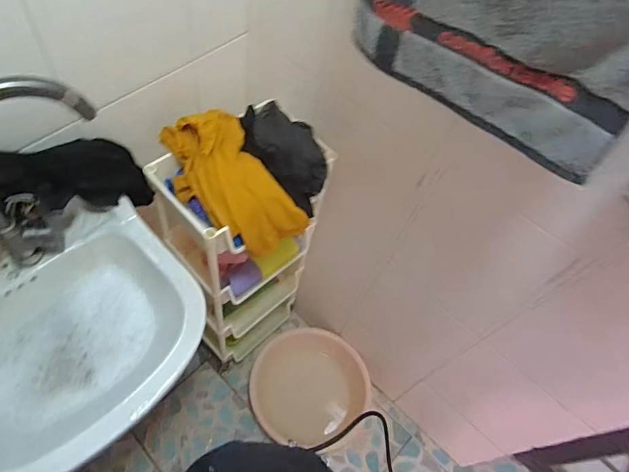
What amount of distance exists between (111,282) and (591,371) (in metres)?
0.895

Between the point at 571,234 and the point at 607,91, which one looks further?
the point at 571,234

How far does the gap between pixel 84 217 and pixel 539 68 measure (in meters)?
0.744

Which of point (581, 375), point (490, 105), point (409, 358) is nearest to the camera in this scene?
point (490, 105)

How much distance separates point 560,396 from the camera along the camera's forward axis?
967mm

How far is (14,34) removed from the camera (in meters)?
0.547

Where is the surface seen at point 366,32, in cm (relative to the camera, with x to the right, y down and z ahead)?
(6.1, -25.7, 55.6)

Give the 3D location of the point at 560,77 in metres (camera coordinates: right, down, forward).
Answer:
(0.234, -0.155, 0.450)

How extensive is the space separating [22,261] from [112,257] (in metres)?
0.151

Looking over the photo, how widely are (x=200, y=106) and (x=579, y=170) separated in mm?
690

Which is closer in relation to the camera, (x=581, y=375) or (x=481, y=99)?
(x=481, y=99)

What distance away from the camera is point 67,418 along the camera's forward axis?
66.5 centimetres

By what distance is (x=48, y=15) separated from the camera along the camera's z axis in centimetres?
56.7

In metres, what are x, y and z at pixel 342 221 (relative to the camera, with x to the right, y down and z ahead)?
(0.073, -0.044, 1.337)

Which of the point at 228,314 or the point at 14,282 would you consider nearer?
the point at 14,282

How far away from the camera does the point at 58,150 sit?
2.245 ft

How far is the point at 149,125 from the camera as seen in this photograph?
0.820 m

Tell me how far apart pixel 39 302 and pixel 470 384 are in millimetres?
1068

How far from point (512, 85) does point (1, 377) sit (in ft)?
2.877

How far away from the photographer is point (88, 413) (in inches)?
26.01

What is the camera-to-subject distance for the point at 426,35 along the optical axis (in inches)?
19.81

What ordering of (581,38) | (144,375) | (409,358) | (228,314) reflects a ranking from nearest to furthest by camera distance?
(581,38)
(144,375)
(228,314)
(409,358)

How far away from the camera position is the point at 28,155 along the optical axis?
25.29 inches
